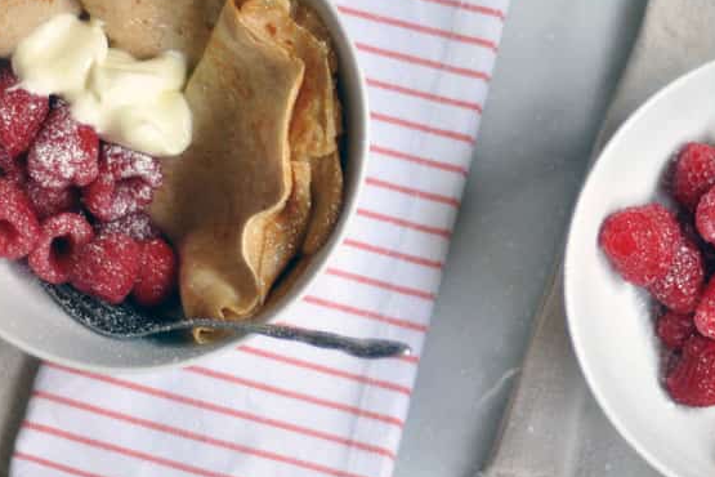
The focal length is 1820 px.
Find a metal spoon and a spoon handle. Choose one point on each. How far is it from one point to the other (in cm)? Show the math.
Metal spoon: at (152, 325), depth ≈ 61.0 cm
Spoon handle: at (311, 337), depth ≈ 59.6 cm
Gap across the image ≈ 5.4 cm
Depth gap = 61.0 − 59.6 = 1.4 cm
Total distance = √(gap across the image² + depth gap²) = √(5.4² + 1.4²) = 5.6 cm
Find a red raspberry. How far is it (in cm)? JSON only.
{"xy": [63, 152], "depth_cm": 59.5}
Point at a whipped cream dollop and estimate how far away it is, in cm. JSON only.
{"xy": [108, 84], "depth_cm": 60.1}
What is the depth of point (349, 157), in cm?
60.2
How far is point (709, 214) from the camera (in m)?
0.62
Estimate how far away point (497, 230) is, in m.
0.67
